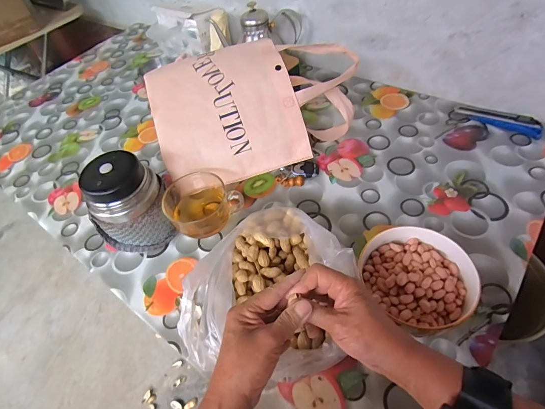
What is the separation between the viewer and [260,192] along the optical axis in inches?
23.90

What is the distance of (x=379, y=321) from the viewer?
0.31 meters

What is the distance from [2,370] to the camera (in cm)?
85.0

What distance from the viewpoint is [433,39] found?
611mm

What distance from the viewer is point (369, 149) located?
2.070ft

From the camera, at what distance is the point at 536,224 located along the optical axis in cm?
49.9

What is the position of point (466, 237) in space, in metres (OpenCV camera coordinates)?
(0.286, 0.049, 0.490)

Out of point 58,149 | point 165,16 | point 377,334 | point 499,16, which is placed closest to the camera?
point 377,334

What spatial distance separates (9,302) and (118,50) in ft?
2.75

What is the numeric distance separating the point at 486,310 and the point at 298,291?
271 mm

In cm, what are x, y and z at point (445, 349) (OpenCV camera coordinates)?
(21.5, 18.1, 41.3)

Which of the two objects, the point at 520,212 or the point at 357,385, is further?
the point at 520,212

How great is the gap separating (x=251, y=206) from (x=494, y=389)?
0.41 meters

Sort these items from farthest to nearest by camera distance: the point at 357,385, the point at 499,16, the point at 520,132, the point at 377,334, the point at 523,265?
the point at 520,132
the point at 499,16
the point at 523,265
the point at 357,385
the point at 377,334

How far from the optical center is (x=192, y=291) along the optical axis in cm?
40.0

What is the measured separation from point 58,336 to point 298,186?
81.9cm

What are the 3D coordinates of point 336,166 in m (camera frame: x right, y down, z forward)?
(0.120, -0.071, 0.616)

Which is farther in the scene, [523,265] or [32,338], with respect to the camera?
[32,338]

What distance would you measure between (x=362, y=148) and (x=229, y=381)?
1.591ft

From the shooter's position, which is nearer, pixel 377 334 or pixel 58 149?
pixel 377 334

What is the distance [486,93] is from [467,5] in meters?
0.17

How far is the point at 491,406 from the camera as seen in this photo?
270 millimetres

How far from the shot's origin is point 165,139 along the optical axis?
56.7 centimetres
